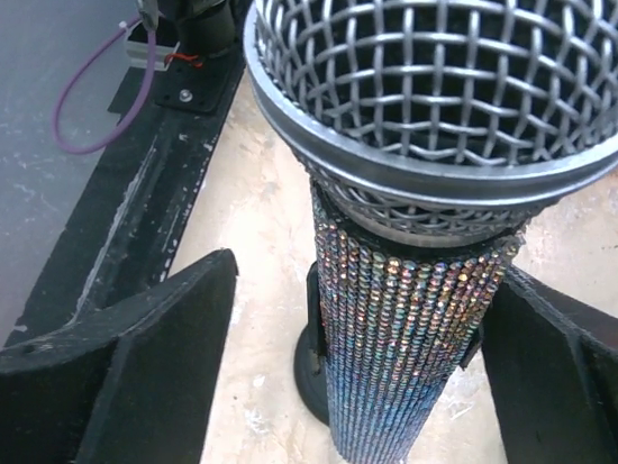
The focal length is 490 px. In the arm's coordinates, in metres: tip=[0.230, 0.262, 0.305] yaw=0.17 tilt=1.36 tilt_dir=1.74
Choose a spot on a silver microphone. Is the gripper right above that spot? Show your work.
Silver microphone: pixel (456, 45)
Going straight down, the gripper lands at: (348, 287)
Error right in the image ≈ 0.011 m
Error up in the image ≈ -0.010 m (as if seen from straight overhead; perspective puts the point's pixel above the landing spot)
Image right, in the arm's axes = (cos(yaw), sin(yaw)) = (cos(0.17), sin(0.17)) = (0.986, 0.169)
Image up, in the arm's axes = (-sin(yaw), cos(yaw)) = (-0.169, 0.986)
Move = error right · image right + error up · image up = 0.011 · (0.986, 0.169) + (-0.010) · (-0.169, 0.986) = (0.013, -0.008) m
Goal = tip + move = (0.230, 0.262) + (0.013, -0.008) = (0.243, 0.254) m
Length of the move = √(0.013² + (-0.008)²) = 0.015 m
Lined up (within 0.02 m)? 0.015 < 0.02, so yes
